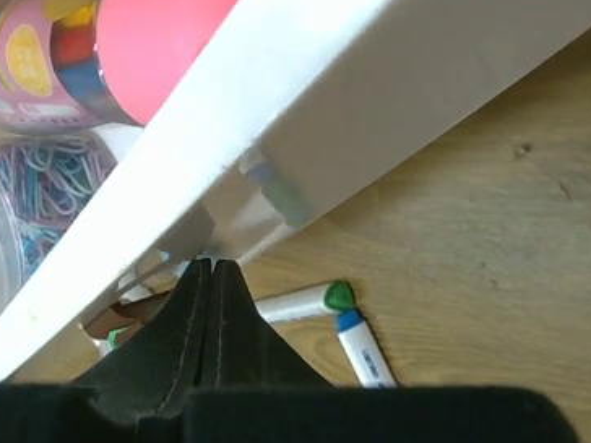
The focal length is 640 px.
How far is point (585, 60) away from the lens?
192 mm

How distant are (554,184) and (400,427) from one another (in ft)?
0.630

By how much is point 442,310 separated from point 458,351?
16mm

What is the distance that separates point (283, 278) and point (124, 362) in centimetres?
22.5

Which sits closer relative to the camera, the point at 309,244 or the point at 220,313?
the point at 220,313

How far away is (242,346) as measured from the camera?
0.093 meters

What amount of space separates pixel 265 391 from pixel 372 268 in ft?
0.778

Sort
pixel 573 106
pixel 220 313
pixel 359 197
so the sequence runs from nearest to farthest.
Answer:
pixel 220 313 → pixel 573 106 → pixel 359 197

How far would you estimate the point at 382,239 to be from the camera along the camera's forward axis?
0.262 metres

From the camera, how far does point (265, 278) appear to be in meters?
0.319

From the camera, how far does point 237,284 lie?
0.412ft

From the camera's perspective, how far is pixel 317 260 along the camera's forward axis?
11.48 inches

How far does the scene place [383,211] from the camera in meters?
0.258

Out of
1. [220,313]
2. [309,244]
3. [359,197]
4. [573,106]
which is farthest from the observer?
[309,244]

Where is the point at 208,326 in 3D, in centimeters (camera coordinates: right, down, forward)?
(-1.4, 1.7, 10.2)

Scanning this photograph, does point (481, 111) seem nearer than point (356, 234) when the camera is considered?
Yes

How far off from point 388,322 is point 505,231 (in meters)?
0.069

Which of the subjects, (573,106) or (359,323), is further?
(359,323)

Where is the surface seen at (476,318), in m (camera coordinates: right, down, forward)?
(0.066, 0.036, 0.243)

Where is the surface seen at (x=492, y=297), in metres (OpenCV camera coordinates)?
(0.070, 0.027, 0.235)

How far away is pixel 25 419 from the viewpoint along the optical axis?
0.109 ft

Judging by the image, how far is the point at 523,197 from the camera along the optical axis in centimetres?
21.7

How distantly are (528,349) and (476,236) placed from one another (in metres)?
0.043
